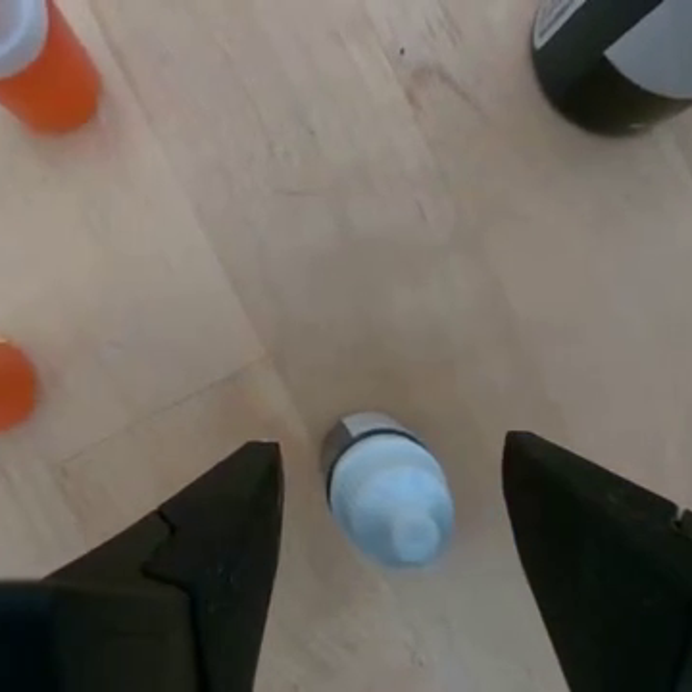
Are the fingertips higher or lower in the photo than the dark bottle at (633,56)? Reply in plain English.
The fingertips are lower in the photo.
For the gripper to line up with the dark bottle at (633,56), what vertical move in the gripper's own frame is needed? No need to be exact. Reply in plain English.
Move 64 millimeters up.
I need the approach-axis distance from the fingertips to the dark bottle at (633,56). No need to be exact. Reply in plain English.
Around 9 millimeters to go.
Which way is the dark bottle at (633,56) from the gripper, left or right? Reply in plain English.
For the dark bottle at (633,56), it's right.
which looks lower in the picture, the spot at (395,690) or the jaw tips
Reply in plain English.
The spot at (395,690) is lower in the picture.
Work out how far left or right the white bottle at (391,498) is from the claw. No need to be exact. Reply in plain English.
For the white bottle at (391,498): 3 millimeters to the left.
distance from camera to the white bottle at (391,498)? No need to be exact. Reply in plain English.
It's about 79 millimeters away.
